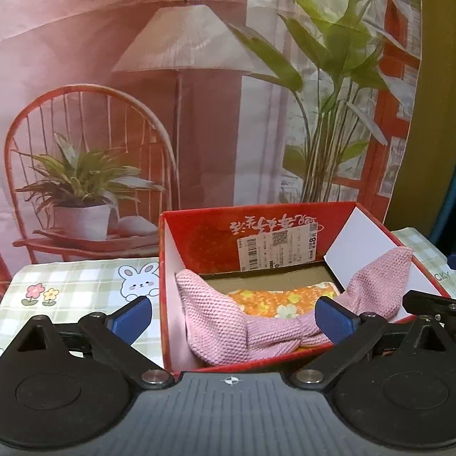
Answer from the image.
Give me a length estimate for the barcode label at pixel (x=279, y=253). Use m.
About 0.132 metres.
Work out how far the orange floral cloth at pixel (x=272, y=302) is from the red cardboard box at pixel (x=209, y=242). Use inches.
About 5.0 inches.
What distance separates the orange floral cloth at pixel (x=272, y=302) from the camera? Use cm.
About 37.1 centimetres.
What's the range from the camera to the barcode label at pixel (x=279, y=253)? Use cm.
About 41.2 centimetres.
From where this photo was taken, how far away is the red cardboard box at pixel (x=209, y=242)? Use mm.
About 377 millimetres.
